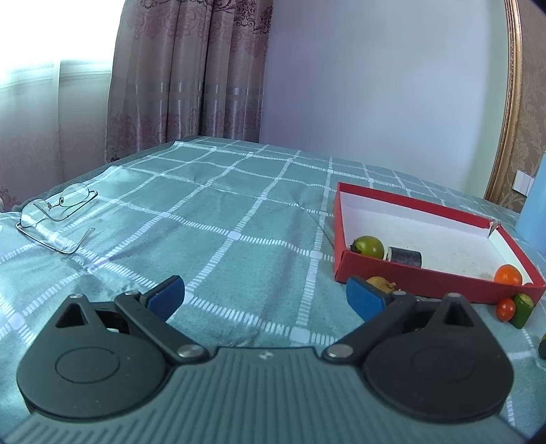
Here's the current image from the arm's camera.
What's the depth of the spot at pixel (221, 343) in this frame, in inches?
5.8 inches

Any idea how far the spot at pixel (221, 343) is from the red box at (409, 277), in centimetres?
16.4 centimetres

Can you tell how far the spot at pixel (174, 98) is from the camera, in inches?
31.7 inches

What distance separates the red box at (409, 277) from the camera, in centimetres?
19.4 centimetres

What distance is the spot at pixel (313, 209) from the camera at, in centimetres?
34.7 centimetres

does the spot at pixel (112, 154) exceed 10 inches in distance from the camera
yes

